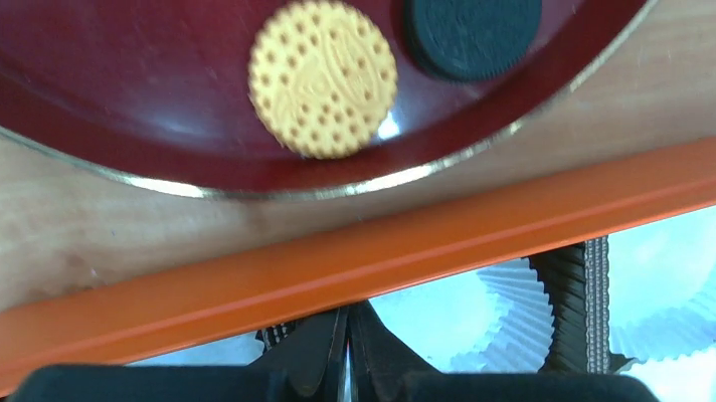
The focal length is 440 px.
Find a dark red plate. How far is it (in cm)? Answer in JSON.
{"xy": [108, 77], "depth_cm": 13.5}
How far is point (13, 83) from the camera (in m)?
0.13
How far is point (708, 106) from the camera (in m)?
0.18
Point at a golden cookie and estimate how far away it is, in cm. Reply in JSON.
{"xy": [321, 65], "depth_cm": 13.6}
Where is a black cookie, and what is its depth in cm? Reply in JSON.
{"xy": [470, 35], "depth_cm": 14.1}
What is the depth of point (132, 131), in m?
0.14
